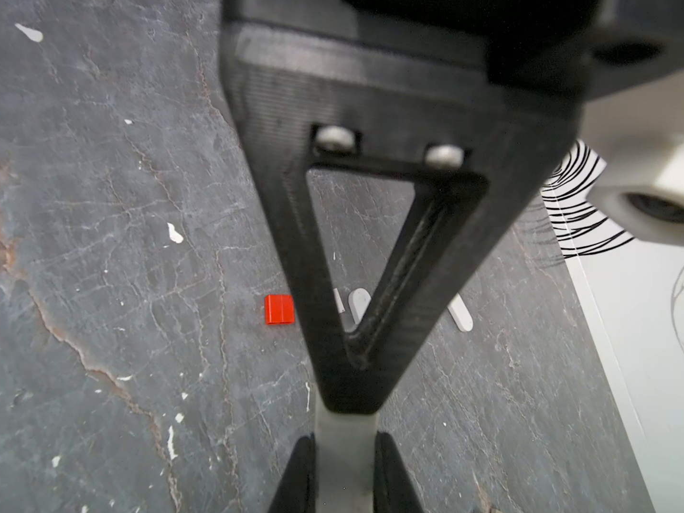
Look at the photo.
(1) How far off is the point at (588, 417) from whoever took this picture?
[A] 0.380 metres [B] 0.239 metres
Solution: [A] 0.380 metres
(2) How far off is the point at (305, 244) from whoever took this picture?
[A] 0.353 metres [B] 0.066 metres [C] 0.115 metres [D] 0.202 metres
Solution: [B] 0.066 metres
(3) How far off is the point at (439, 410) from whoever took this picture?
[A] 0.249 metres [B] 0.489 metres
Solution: [A] 0.249 metres
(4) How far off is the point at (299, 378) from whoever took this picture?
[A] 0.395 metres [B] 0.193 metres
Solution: [B] 0.193 metres
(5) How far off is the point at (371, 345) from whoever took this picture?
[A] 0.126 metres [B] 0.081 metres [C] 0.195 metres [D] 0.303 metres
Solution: [B] 0.081 metres
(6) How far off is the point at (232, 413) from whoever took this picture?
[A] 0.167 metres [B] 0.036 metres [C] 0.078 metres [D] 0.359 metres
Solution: [A] 0.167 metres
